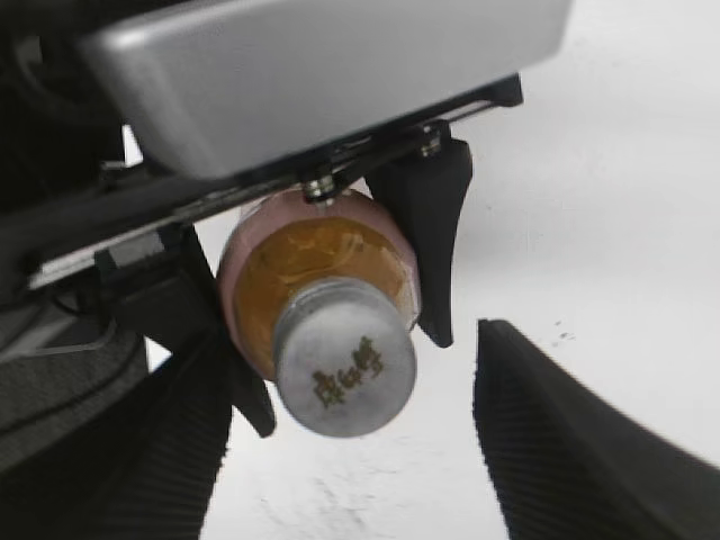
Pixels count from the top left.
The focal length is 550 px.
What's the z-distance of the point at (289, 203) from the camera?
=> around 15.6 cm
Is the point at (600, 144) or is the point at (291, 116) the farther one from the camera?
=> the point at (600, 144)
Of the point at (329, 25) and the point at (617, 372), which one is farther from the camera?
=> the point at (617, 372)
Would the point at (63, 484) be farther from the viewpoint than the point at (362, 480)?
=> no
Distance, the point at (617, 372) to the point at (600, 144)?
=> around 15.0 cm
